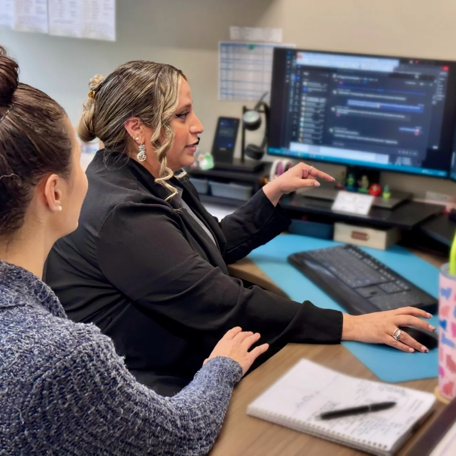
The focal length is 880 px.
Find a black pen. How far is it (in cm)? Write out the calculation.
Position in the image: (357, 410)
Opposite edges: (319, 416), (395, 404)
Span in pixels = √((395 - 319)² + (416 - 404)²) = 77 px
Physical span ≈ 13.7 cm
Depth = focal length · physical span / span in pixels = 880 · 13.7 / 77 = 156.6 cm
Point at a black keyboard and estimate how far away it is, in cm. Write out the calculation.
Position in the image: (359, 280)
Opposite edges: (288, 256), (436, 308)
Span in pixels = √((436 - 288)² + (308 - 256)²) = 157 px
Physical span ≈ 36.5 cm
Depth = focal length · physical span / span in pixels = 880 · 36.5 / 157 = 204.6 cm
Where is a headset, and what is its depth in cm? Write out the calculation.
Position in the image: (256, 124)
Opposite edges: (255, 159), (263, 93)
Span in pixels = √((263 - 255)² + (159 - 93)²) = 66 px
Physical span ≈ 20.1 cm
Depth = focal length · physical span / span in pixels = 880 · 20.1 / 66 = 268.0 cm
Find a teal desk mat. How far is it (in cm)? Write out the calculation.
Position in the image: (308, 290)
Opposite edges: (268, 242), (438, 357)
Span in pixels = √((438 - 268)² + (357 - 242)²) = 205 px
Physical span ≈ 48.3 cm
Depth = focal length · physical span / span in pixels = 880 · 48.3 / 205 = 207.3 cm
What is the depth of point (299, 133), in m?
2.524
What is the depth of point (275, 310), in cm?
180.4
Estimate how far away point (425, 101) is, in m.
2.321
